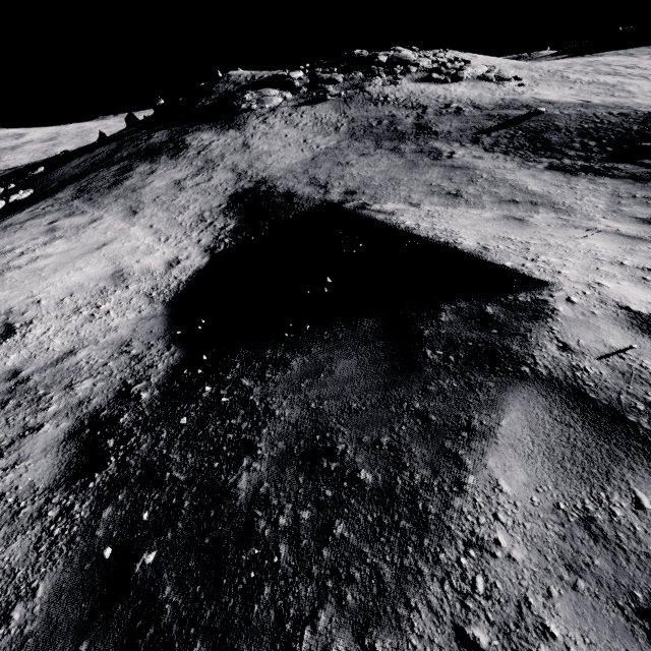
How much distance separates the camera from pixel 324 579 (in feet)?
5.28

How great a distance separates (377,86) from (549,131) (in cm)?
1187

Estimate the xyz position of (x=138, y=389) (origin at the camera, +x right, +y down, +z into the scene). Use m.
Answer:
(-2.24, 0.76, 3.91)

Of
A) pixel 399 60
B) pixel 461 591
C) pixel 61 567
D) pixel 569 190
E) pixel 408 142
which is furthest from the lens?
pixel 399 60

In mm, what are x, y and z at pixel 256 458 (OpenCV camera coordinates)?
(-516, 998, 2447)

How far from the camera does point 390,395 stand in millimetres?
2582

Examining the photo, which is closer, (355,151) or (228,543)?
(228,543)

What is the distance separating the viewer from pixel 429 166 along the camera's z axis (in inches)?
391

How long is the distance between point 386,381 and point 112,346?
445cm

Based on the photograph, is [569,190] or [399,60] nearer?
[569,190]

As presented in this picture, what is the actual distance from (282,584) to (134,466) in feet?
6.05

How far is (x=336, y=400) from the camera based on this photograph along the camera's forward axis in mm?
2732

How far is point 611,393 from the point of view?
2.10m

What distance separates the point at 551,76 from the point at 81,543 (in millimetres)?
31131

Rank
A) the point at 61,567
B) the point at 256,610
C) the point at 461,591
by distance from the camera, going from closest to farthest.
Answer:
the point at 461,591 → the point at 256,610 → the point at 61,567

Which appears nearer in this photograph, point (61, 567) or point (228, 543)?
point (228, 543)

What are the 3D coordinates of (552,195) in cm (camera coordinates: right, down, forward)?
(470, -268, 673)

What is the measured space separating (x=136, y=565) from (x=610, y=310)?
398 cm

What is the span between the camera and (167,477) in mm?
2568

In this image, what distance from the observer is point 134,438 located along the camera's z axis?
124 inches

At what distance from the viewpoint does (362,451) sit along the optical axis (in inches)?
86.6

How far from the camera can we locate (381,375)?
2818mm

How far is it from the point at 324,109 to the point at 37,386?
1912 centimetres
